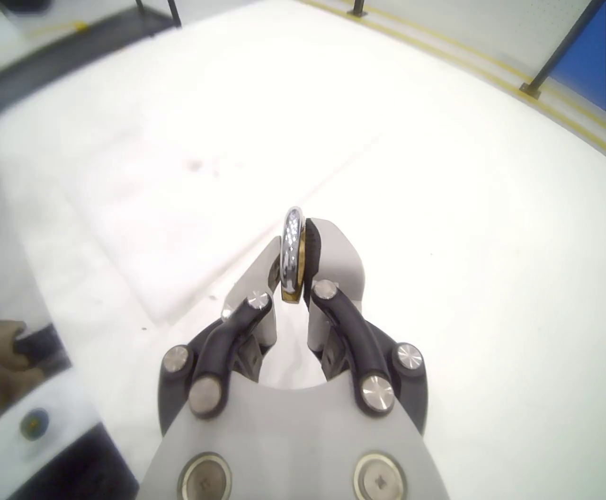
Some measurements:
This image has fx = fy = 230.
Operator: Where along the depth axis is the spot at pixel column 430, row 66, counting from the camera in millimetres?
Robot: 341
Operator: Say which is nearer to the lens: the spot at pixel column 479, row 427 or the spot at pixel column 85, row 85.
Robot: spot at pixel column 479, row 427
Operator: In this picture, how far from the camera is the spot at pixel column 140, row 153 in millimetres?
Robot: 250
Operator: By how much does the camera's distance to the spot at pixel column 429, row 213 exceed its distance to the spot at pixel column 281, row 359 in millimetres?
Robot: 59
